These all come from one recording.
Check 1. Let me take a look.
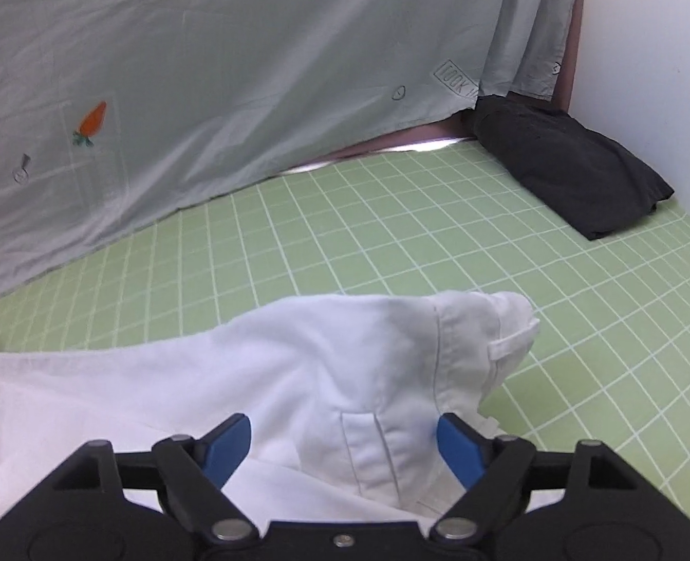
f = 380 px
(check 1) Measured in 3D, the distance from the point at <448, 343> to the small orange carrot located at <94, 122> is 19.8 inches.
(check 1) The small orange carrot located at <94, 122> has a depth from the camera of 15.5 inches.
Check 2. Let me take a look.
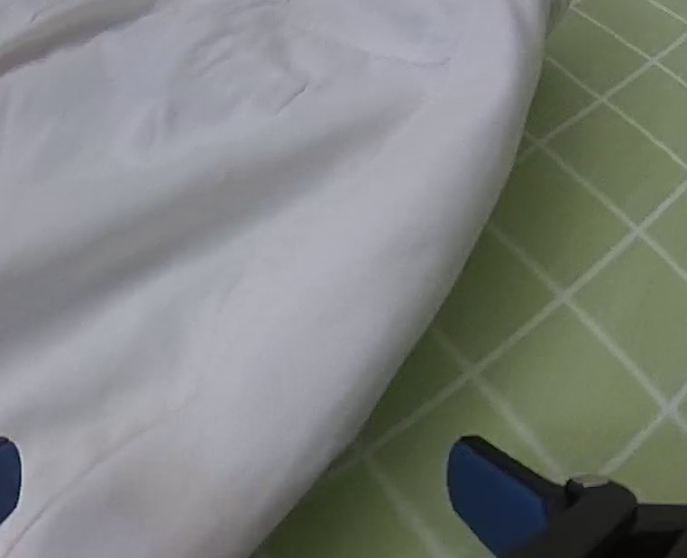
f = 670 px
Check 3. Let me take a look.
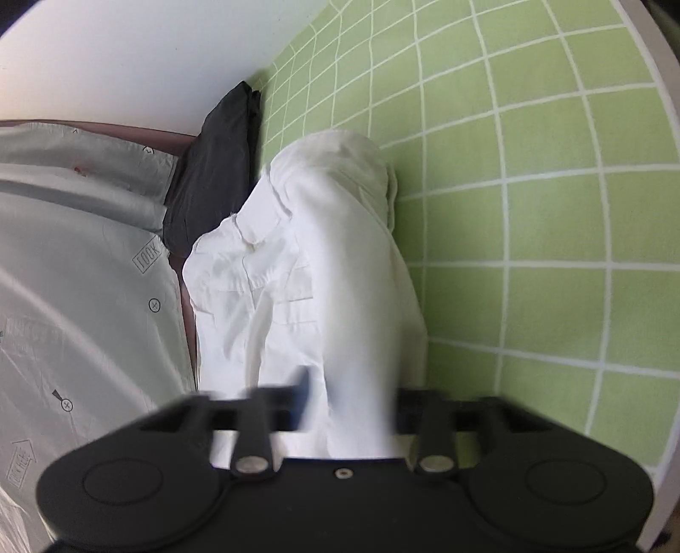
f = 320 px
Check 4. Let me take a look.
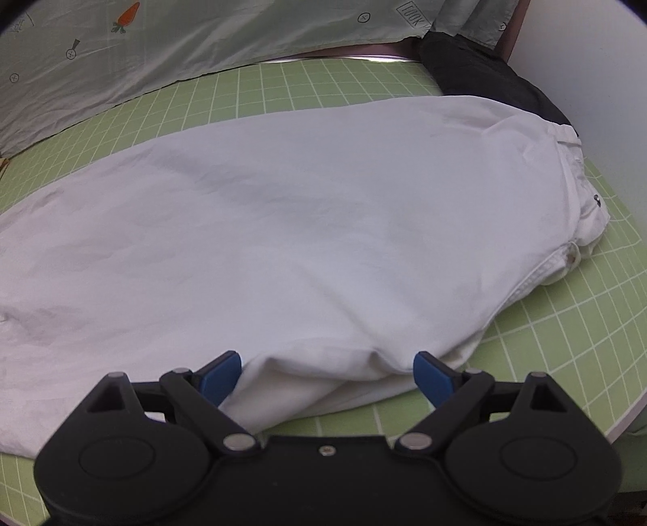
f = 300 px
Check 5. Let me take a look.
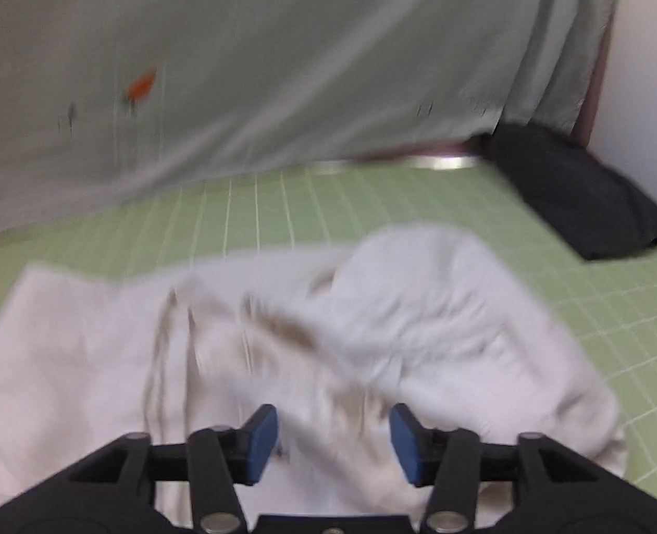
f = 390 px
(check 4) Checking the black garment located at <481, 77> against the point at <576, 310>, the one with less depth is the point at <576, 310>.
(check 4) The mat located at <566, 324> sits 8.3 inches from the camera.
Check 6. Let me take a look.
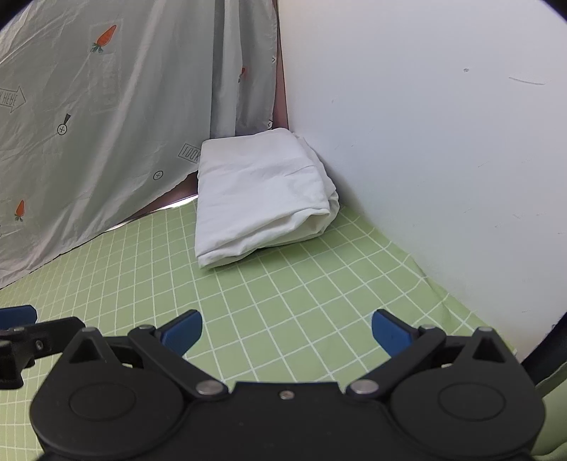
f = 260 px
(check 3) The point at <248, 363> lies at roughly 11.3 inches from the camera.
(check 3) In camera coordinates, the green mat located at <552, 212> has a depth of 4.5 inches.
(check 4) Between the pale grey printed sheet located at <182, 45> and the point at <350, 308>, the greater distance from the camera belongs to the pale grey printed sheet located at <182, 45>.
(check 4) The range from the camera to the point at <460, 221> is 8.7 inches.
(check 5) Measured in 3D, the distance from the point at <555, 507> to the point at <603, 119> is 30.0 inches.
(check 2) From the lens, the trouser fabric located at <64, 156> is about 8.9 inches away.
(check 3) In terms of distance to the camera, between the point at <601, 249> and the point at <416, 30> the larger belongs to the point at <416, 30>.
